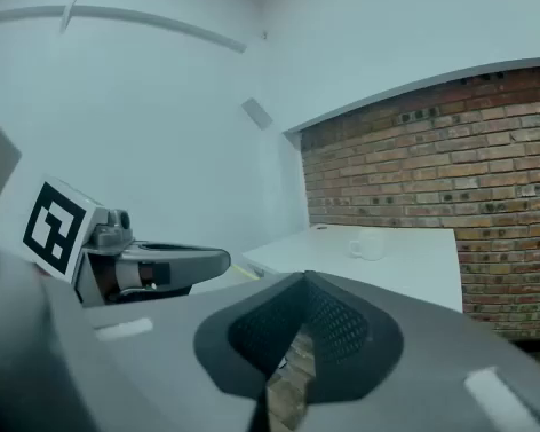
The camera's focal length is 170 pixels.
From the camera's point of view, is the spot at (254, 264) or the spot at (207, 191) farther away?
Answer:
spot at (207, 191)
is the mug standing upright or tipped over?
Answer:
upright
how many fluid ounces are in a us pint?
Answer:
there are 16 us fluid ounces in a us pint.
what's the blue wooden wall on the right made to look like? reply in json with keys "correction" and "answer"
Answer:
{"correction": "the wall on the right isn't blue wood", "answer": "it's reddish-brown brick"}
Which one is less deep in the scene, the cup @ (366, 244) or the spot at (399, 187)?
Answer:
cup @ (366, 244)
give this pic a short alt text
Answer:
gripper view of a white mug on a table
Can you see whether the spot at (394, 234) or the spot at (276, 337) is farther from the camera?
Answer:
spot at (394, 234)
